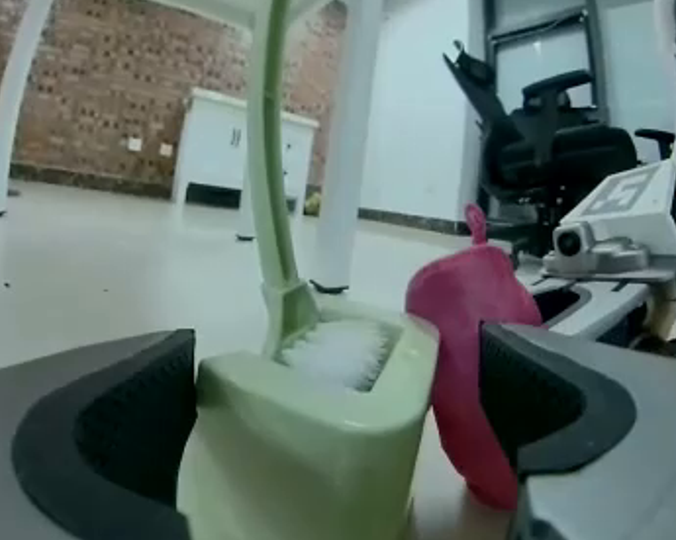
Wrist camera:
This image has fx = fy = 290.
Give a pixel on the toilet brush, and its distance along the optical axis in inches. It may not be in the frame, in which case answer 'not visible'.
(277, 77), 4.3 inches
